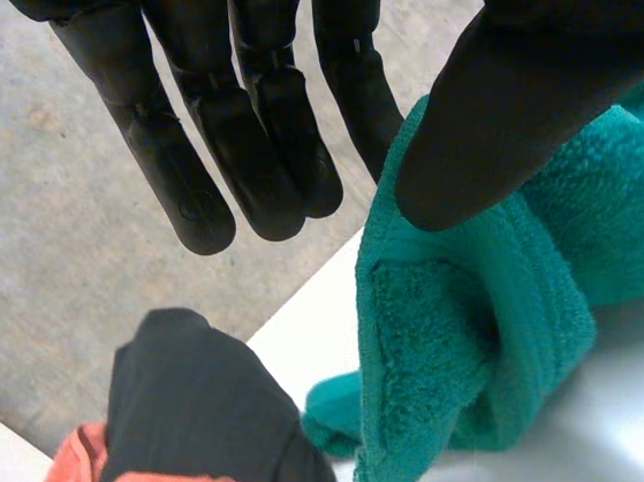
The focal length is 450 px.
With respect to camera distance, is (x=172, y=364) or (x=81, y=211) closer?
(x=172, y=364)

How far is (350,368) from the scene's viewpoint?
1.307 feet

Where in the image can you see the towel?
[476,341]

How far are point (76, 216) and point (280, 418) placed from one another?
0.452 m

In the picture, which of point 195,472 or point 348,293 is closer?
point 195,472

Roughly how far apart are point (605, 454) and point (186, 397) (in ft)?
0.796

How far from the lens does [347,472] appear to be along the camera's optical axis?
295 millimetres

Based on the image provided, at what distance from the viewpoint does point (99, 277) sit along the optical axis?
0.619 metres

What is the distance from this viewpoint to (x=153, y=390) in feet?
1.042

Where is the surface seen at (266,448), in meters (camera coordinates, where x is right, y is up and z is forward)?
(-0.033, -0.126, 0.274)

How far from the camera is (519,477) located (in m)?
0.211

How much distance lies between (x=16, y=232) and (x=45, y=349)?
0.526ft

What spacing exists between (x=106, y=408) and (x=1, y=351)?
0.156 metres

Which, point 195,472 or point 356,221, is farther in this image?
point 356,221

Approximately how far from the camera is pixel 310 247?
2.260 ft

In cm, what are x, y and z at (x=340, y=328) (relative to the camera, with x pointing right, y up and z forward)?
(2.0, -9.2, 47.8)

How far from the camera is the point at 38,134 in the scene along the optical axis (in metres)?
0.581

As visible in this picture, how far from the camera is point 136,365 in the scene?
0.355m
